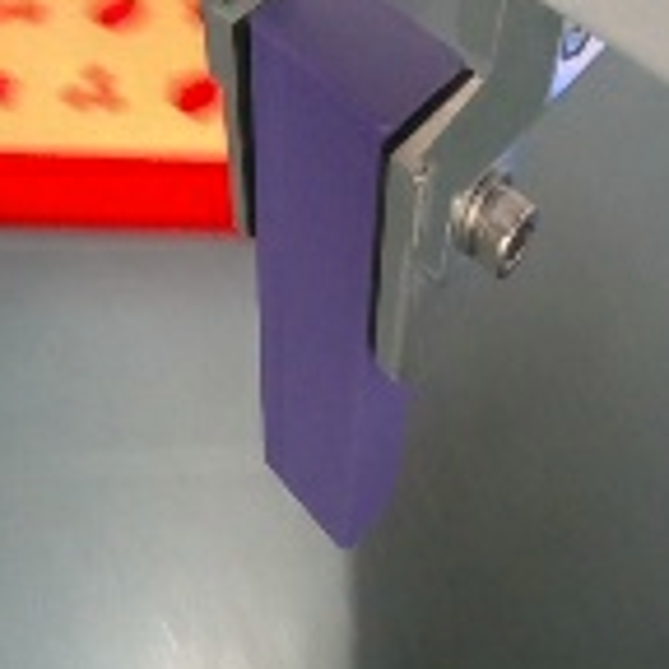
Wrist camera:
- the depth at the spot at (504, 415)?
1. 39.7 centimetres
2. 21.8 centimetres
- 1
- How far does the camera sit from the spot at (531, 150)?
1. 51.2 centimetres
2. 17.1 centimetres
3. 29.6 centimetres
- 1
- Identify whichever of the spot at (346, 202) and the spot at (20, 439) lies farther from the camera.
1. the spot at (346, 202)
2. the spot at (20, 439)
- 2
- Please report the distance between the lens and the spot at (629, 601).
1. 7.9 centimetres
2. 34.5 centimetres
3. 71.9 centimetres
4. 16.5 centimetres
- 2
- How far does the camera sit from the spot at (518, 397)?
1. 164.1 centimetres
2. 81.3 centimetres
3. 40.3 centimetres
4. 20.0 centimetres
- 3
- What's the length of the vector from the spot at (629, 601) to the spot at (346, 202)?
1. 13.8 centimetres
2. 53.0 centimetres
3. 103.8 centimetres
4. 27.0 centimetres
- 4
